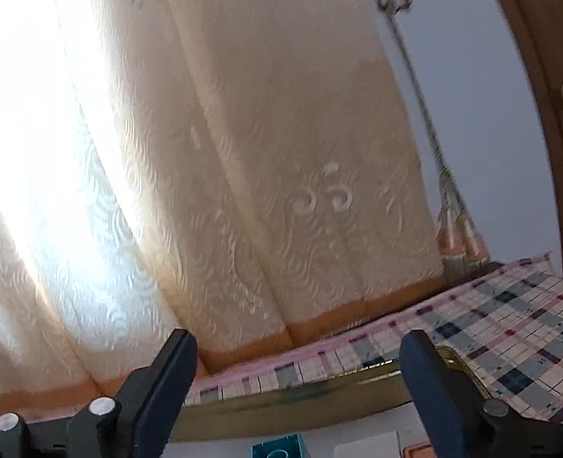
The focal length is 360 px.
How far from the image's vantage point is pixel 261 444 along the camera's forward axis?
0.611 feet

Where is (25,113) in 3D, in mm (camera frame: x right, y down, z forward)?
(-279, -128, 297)

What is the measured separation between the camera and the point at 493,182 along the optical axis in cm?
47.5

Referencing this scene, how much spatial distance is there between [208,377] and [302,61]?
359 mm

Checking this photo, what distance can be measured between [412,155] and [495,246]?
23.8 cm

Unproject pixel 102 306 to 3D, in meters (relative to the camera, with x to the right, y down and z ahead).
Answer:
(-0.194, 0.082, 0.343)

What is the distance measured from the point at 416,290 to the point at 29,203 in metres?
0.462

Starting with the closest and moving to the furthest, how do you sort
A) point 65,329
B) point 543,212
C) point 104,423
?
point 104,423
point 65,329
point 543,212

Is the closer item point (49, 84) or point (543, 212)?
point (49, 84)

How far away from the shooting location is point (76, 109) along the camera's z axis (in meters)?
0.312

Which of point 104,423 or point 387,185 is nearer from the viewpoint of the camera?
point 104,423

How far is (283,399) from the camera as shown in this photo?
236 millimetres

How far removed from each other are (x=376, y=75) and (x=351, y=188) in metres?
0.130

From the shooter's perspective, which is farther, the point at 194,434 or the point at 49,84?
the point at 49,84

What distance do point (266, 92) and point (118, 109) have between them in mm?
158

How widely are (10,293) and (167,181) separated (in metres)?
0.232

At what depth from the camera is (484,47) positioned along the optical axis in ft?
1.499

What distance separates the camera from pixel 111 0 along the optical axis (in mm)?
297

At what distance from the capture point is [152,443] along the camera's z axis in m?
0.065

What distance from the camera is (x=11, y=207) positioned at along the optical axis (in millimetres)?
315

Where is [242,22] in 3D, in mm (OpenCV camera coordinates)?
(-42, -211, 319)

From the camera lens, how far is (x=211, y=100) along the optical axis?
1.090 feet

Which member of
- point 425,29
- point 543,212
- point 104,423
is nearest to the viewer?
point 104,423
